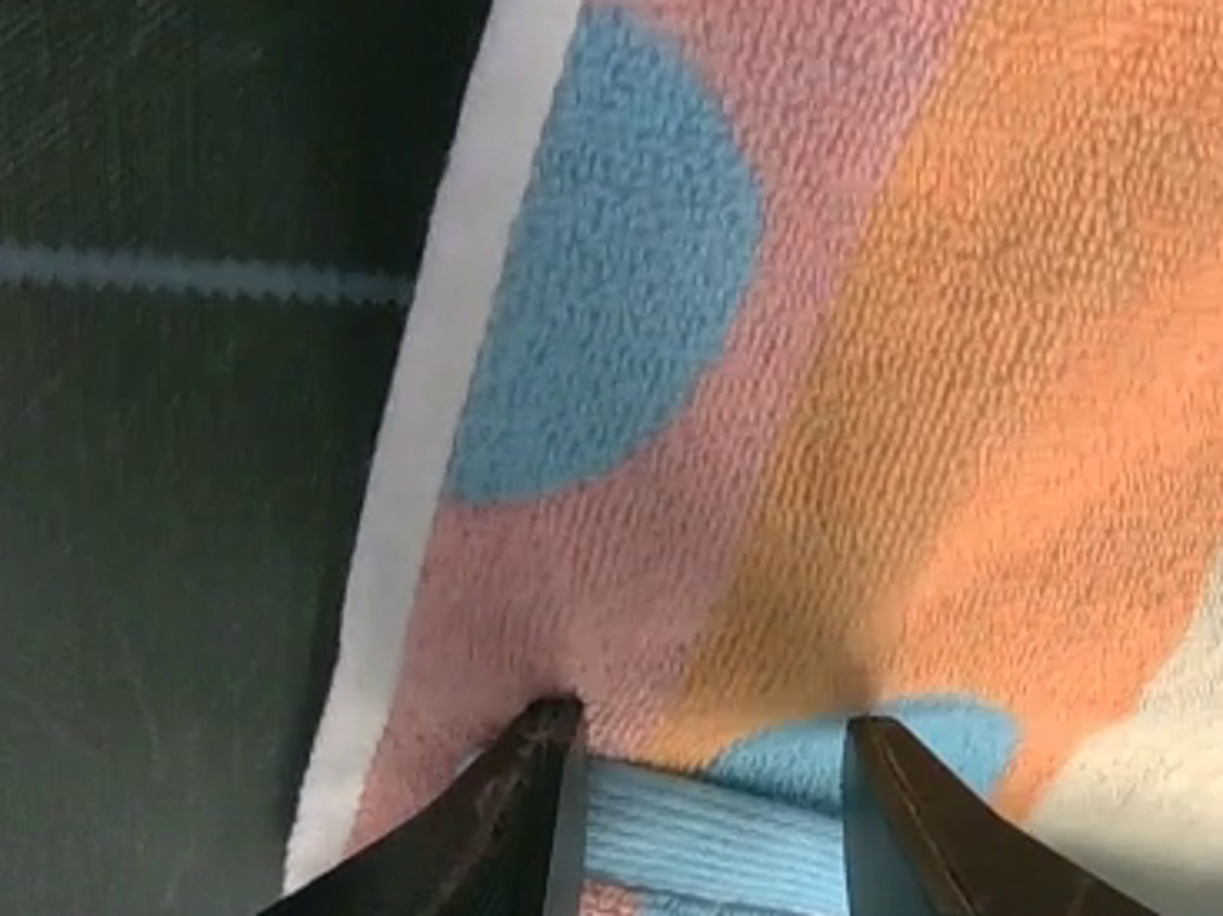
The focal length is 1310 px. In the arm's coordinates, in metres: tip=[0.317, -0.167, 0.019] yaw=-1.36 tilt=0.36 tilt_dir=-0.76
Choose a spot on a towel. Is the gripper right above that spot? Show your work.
Towel: pixel (1111, 274)
Going straight down, the gripper lands at: (702, 715)
Offset right in the image: about 0.041 m
Offset up in the image: about 0.050 m
Image right, in the arm's axes = (cos(yaw), sin(yaw)) = (cos(-1.36), sin(-1.36)) = (0.209, -0.978)
Image up, in the arm's axes = (-sin(yaw), cos(yaw)) = (0.978, 0.209)
Move = offset right * image right + offset up * image up = 0.041 * (0.209, -0.978) + 0.050 * (0.978, 0.209) = (0.057, -0.030) m
New position = tip + move = (0.317, -0.167) + (0.057, -0.030) = (0.374, -0.197) m
Distance to move = sqrt(0.057^2 + (-0.030)^2) = 0.064 m
Lined up (within 0.02 m)? 0.064 >= 0.02, so no
